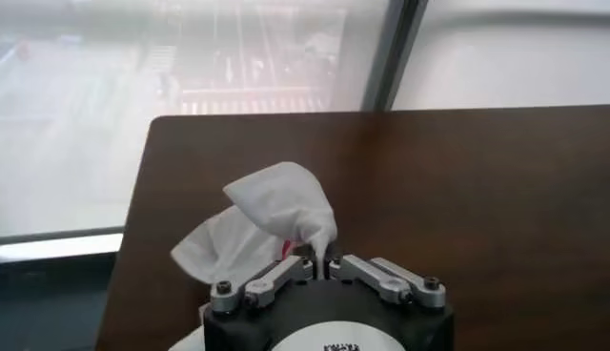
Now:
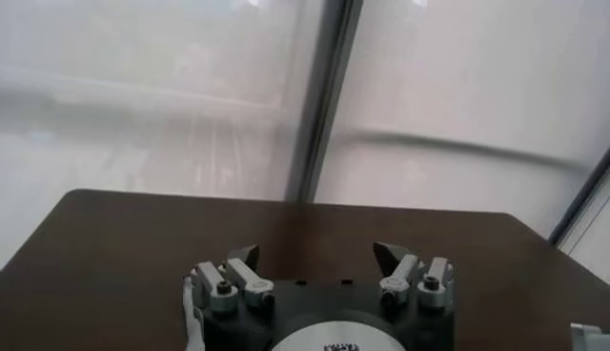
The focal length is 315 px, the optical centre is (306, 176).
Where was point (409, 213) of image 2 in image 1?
[521, 113]
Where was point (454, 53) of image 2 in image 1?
out of view
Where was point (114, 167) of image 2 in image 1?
[183, 85]
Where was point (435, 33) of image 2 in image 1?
out of view
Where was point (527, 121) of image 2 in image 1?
out of view
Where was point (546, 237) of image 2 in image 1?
out of view
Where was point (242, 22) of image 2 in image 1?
out of view
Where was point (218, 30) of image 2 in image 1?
out of view
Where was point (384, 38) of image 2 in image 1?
out of view
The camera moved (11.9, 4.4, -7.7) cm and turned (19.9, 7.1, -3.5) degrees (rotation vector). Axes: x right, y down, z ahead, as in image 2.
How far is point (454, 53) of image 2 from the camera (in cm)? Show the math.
In image 1: out of view, so can't triangulate
Depth by eye ≈ 89.7 cm
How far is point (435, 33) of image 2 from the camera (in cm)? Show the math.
In image 1: out of view, so can't triangulate
Depth by eye ≈ 85.6 cm
